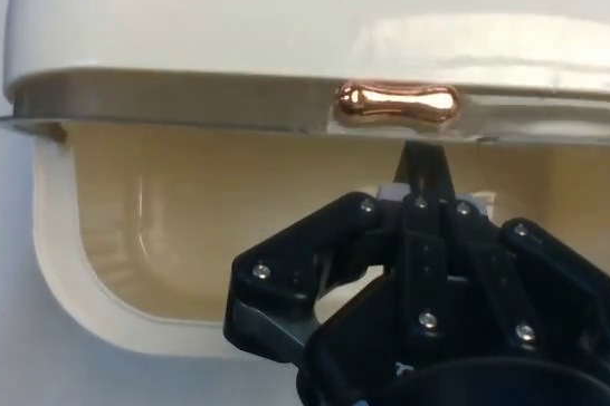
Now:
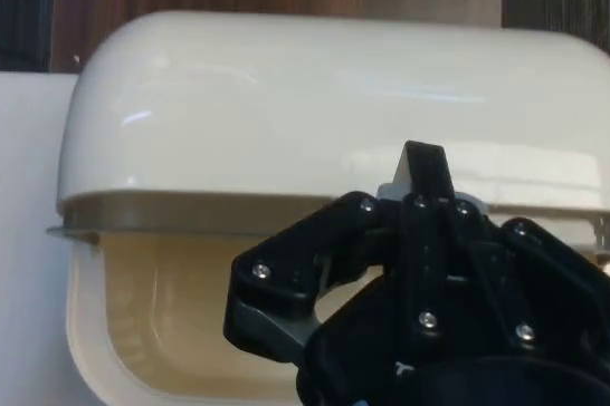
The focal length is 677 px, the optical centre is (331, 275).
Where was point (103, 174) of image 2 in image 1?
[58, 49]
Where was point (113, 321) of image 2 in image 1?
[90, 234]
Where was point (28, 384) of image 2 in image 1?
[3, 301]
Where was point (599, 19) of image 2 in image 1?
out of view
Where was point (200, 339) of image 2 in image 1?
[193, 253]
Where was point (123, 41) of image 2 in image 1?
out of view
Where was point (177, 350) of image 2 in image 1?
[167, 265]
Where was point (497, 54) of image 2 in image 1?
out of view
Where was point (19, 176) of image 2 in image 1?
out of view
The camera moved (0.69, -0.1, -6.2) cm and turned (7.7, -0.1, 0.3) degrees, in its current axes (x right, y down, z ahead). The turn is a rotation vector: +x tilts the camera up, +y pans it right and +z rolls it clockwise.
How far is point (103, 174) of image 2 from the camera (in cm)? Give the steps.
Same point in image 1: (58, 49)
Lens distortion: small
With the camera's turn undone = (58, 49) rotated by (-7.7, 0.1, -0.3) degrees = (68, 148)
Shift in x = 68 - 103 = -35 px
Pixels from centre = 68 - 331 = -263 px
Depth = (focal length × move right - pixels from centre × move ahead) / shift = (677 × 0.69 - (-263) × (-6.2)) / (-35) = (467.13 - 1630.6) / (-35) = -1163.47 / (-35) = 33.2 cm
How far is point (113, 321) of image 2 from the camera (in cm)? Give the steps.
Same point in image 1: (90, 234)
Lens distortion: small
With the camera's turn undone = (90, 234) rotated by (-7.7, 0.1, -0.3) degrees = (91, 326)
Shift in x = 91 - 113 = -22 px
Pixels from centre = 91 - 331 = -240 px
Depth = (focal length × move right - pixels from centre × move ahead) / shift = (677 × 0.69 - (-240) × (-6.2)) / (-22) = (467.13 - 1488) / (-22) = -1020.87 / (-22) = 46.4 cm
